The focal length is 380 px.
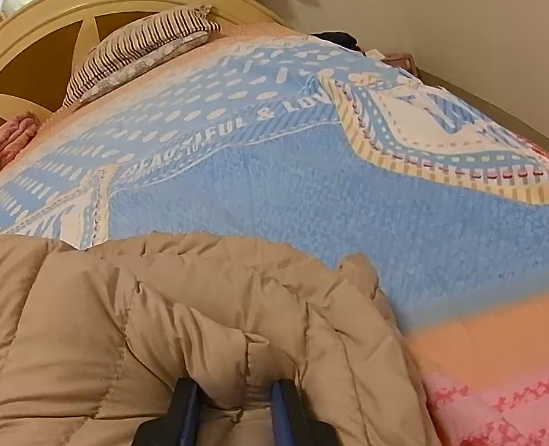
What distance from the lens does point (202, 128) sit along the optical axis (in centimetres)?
51.0

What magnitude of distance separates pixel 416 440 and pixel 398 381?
21 mm

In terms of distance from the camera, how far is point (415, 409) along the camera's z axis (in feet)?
0.32

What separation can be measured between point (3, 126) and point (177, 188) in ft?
4.45

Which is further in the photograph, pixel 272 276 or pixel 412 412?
pixel 272 276

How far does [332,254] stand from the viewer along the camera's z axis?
0.23m

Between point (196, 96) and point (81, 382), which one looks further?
point (196, 96)

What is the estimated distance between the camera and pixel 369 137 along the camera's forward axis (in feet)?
1.15

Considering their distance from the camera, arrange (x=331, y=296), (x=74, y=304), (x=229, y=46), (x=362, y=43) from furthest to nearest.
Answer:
(x=362, y=43) → (x=229, y=46) → (x=331, y=296) → (x=74, y=304)

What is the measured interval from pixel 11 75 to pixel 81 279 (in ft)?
5.80

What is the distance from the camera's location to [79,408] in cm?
9.2

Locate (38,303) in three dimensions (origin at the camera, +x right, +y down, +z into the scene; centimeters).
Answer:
(-8.4, 2.6, 11.4)

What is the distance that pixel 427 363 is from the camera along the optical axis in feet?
0.49

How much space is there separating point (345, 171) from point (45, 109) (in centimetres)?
165.3

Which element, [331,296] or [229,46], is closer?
[331,296]

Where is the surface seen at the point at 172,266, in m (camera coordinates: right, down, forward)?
(-0.040, 0.017, 0.144)

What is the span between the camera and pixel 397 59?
1662 millimetres

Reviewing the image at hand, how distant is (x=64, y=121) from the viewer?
1127mm

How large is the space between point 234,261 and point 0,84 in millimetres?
1813

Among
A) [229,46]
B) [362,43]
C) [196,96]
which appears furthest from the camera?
[362,43]

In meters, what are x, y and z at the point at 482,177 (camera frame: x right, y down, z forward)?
(0.159, -0.041, 0.256)

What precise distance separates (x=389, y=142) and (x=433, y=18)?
145.0 centimetres

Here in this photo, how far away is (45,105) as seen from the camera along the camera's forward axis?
143.5 cm
